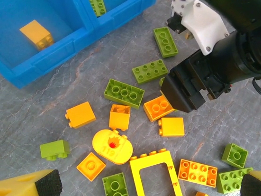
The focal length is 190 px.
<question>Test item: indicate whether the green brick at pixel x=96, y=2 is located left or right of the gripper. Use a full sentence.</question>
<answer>Compared with the jaws, the green brick at pixel x=96, y=2 is off to the left.</answer>
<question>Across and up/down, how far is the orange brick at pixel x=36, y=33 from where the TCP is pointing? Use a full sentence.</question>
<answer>Depth aside, aligning with the orange brick at pixel x=36, y=33 needs a move of 19.6 centimeters to the left and 5.2 centimeters up.</answer>
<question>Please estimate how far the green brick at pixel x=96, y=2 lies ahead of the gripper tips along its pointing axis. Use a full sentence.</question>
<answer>In the pointing direction, the distance still to close between the jaws and the green brick at pixel x=96, y=2 is 36.6 centimeters.</answer>
